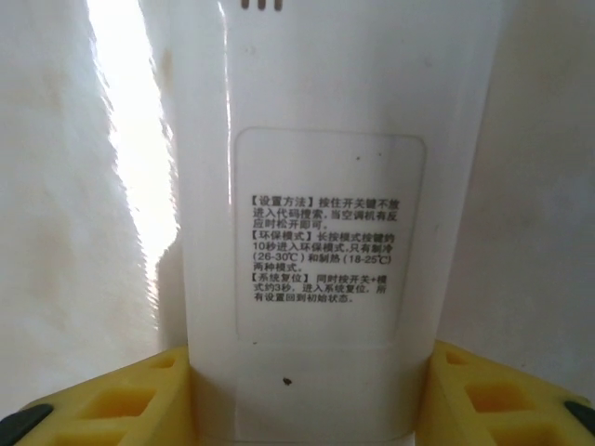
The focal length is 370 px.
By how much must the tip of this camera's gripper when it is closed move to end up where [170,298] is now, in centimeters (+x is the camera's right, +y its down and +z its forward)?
(-3.4, -1.6, 0.3)

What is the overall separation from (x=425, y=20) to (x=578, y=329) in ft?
0.320

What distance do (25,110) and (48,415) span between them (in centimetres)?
6.6

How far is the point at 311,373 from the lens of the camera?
0.074 m

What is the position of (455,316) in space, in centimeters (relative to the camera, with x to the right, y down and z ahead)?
(4.3, 2.5, 10.0)

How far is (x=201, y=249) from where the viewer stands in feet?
0.223

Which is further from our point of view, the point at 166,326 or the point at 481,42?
the point at 166,326

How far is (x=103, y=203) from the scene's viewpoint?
0.089 m

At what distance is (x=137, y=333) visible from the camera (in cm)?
9.8

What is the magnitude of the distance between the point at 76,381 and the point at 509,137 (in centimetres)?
13.2

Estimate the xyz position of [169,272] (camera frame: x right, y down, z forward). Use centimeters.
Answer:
(-3.3, 1.2, 9.4)

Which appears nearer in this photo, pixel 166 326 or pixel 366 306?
pixel 366 306

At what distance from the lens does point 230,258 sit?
0.068m

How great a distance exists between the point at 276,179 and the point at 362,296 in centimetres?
2.7

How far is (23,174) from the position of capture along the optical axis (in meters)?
0.086

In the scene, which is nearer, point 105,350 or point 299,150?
point 299,150

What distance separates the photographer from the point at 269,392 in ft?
0.248

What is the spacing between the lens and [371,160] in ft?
0.204

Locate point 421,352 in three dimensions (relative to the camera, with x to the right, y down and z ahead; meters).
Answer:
(0.026, 0.026, 0.076)

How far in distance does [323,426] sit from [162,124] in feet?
0.251

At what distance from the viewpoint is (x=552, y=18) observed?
81 millimetres

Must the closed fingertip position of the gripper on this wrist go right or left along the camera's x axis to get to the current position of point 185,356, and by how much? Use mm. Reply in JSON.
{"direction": "left", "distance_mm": 26}

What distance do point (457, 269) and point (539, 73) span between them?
51 millimetres

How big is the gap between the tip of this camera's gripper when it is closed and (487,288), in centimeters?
5.4
